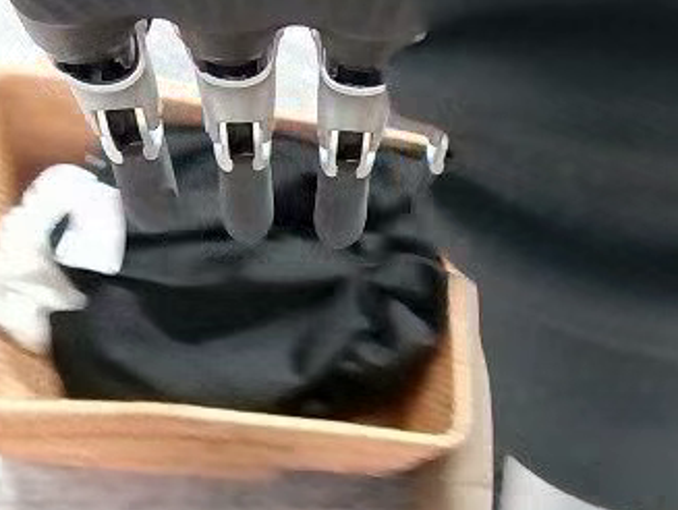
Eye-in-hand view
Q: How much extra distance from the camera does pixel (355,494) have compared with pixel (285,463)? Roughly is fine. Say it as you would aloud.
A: Fourteen centimetres.
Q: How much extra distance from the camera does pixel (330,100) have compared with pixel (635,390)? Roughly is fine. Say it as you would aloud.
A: Nine centimetres.
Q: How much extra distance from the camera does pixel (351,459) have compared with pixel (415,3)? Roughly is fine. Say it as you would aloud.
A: Forty-one centimetres.
